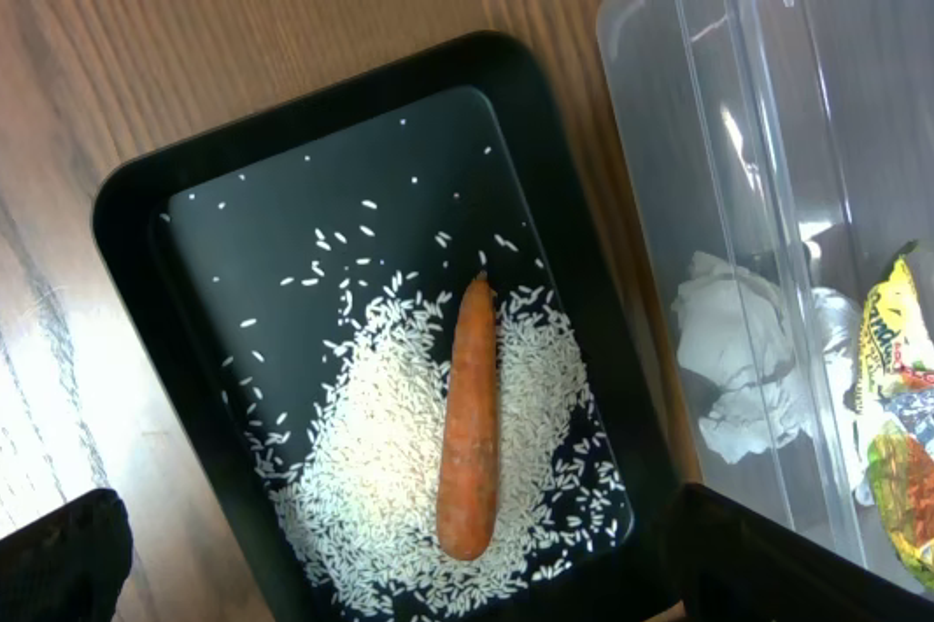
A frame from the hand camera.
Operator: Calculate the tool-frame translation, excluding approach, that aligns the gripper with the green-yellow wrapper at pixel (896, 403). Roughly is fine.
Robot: right by 24 centimeters, down by 8 centimeters
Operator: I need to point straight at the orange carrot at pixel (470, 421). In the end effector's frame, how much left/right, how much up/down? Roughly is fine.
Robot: right by 4 centimeters, down by 8 centimeters
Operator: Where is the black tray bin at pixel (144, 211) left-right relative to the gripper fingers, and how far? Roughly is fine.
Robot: left by 11 centimeters
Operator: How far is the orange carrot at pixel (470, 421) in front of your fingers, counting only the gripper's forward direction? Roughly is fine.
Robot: 14 centimeters
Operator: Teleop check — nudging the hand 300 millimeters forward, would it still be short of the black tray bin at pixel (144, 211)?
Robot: no
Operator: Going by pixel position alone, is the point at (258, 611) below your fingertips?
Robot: yes
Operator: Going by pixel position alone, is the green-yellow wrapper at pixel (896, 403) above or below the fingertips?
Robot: above
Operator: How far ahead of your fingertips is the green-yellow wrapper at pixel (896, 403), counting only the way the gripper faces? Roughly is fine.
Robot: 15 centimeters
